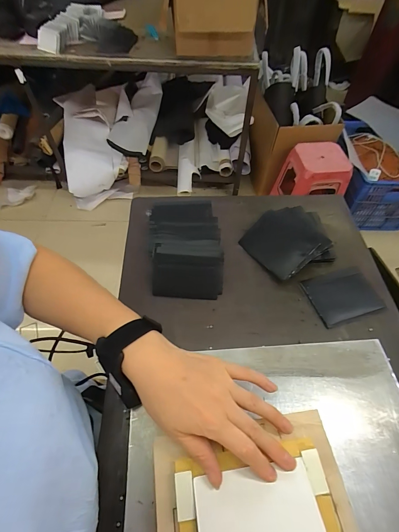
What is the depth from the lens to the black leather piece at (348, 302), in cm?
43.1
